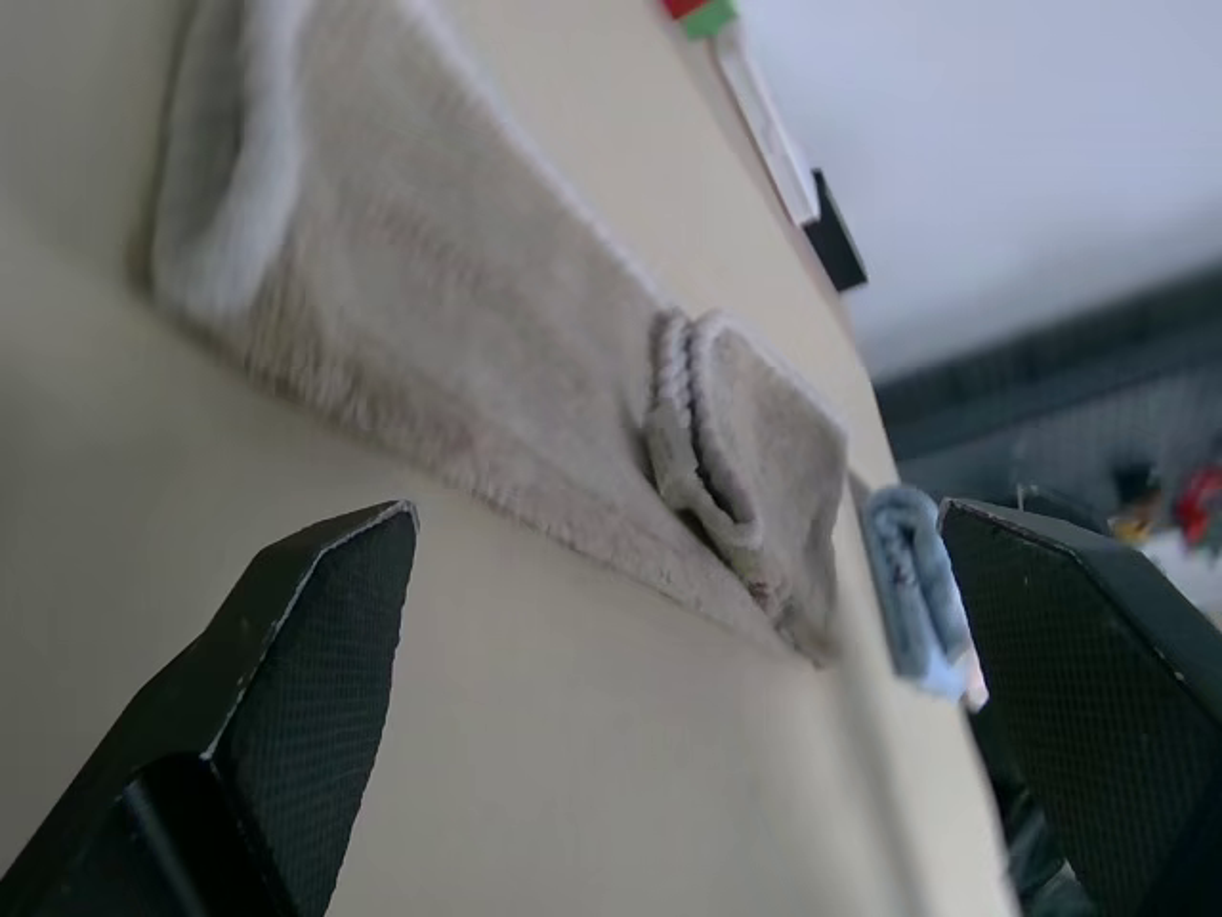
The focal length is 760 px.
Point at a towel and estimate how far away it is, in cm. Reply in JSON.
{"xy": [909, 562], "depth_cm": 55.6}
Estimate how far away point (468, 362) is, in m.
0.162
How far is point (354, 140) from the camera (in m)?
0.149
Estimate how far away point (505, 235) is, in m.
0.194
